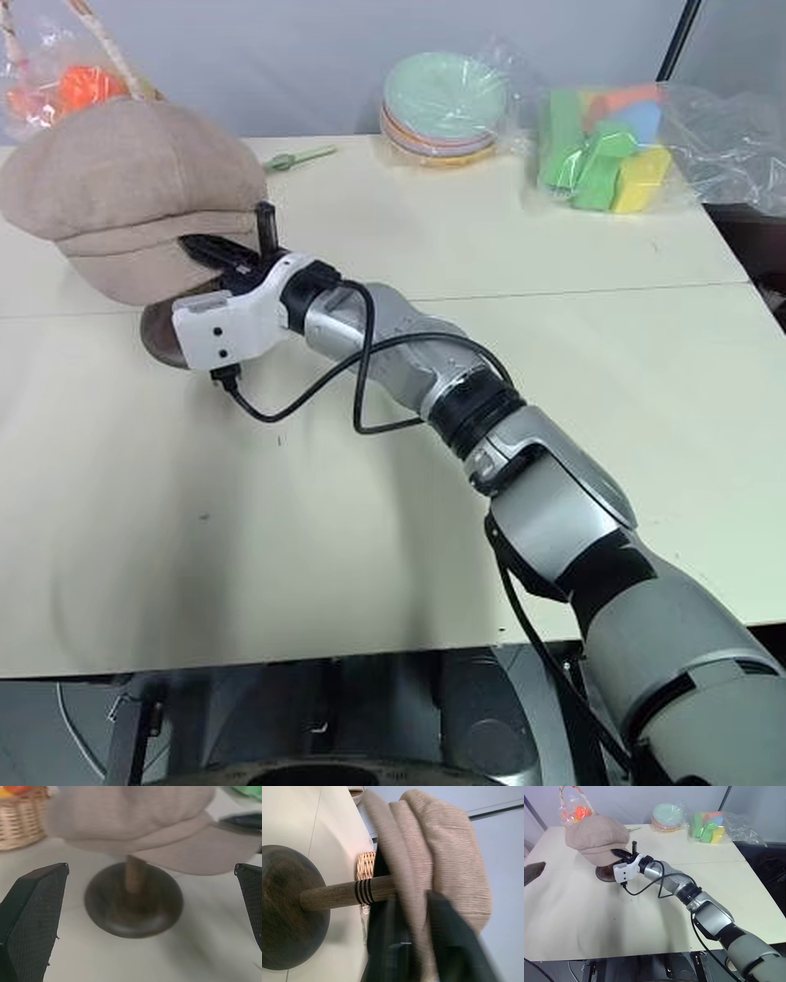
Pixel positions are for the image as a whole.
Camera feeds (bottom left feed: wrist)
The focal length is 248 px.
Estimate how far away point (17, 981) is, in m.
0.061
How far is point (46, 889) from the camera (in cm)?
8.0
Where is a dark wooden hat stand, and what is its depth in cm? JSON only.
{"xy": [132, 900], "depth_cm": 36.3}
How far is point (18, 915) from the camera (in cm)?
6.2
